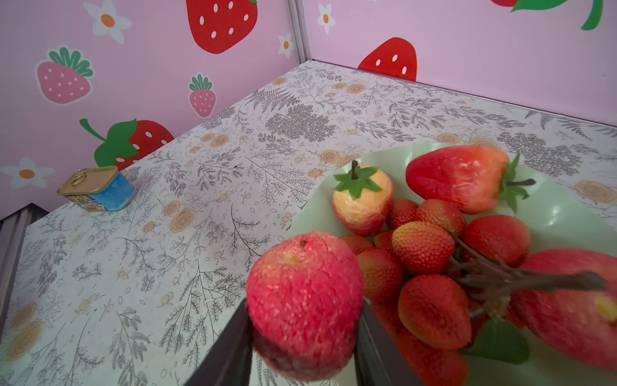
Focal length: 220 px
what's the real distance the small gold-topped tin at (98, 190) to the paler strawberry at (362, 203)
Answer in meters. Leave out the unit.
0.405

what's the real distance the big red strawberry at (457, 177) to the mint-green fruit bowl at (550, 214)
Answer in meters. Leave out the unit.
0.072

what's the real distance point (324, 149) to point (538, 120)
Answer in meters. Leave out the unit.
0.302

